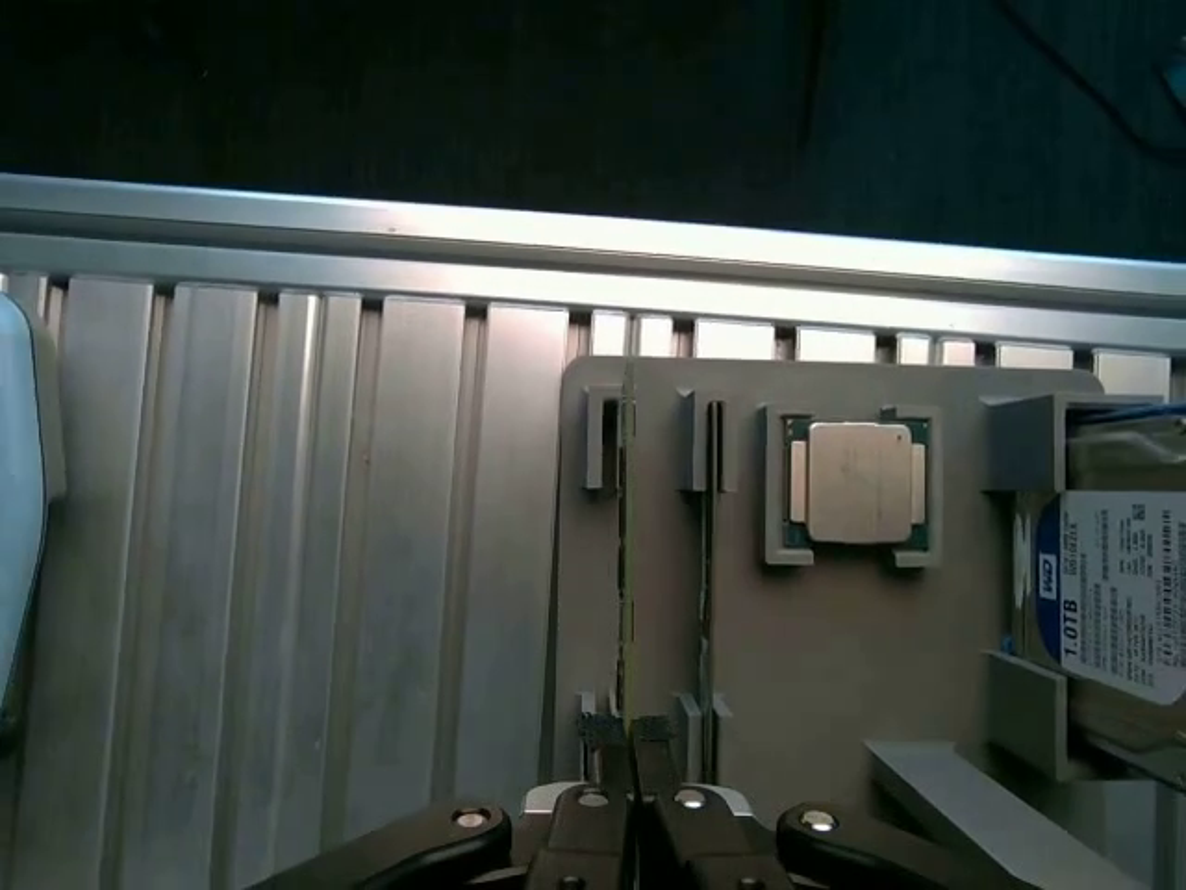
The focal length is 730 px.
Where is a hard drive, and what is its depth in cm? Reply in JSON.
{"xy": [1110, 592], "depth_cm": 21.7}
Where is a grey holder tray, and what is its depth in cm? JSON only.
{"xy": [834, 649], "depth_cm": 26.7}
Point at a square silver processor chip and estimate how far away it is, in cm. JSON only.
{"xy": [860, 481], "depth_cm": 25.7}
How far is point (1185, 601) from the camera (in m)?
0.192
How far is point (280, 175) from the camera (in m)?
1.117
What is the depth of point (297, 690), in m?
0.271
